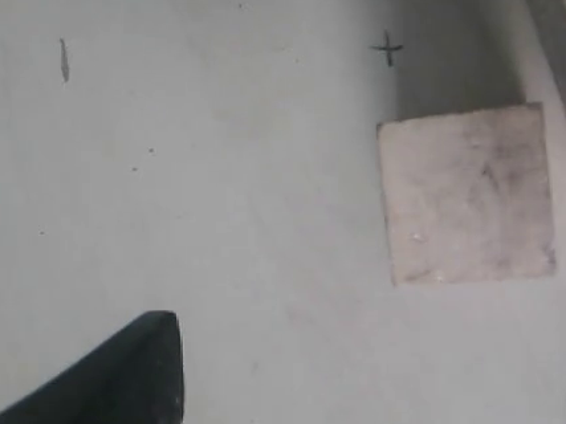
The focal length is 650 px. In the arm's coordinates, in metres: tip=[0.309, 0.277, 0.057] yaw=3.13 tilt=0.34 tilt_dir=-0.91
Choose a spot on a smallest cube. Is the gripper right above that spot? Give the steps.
Smallest cube: at (467, 191)
Where the gripper would land: (403, 298)
Error right in the image ≈ 0.015 m
Error up in the image ≈ 0.026 m
Image right, in the arm's axes = (cos(yaw), sin(yaw)) = (cos(3.13), sin(3.13)) = (-1.000, 0.012)
Image up, in the arm's axes = (-sin(yaw), cos(yaw)) = (-0.012, -1.000)
Move = error right * image right + error up * image up = 0.015 * (-1.000, 0.012) + 0.026 * (-0.012, -1.000) = (-0.015, -0.026) m
Target = tip + move = (0.309, 0.277) + (-0.015, -0.026) = (0.294, 0.251) m
Distance to move = sqrt((-0.015)^2 + (-0.026)^2) = 0.030 m
Lined up (within 0.02 m)? 0.030 >= 0.02, so no
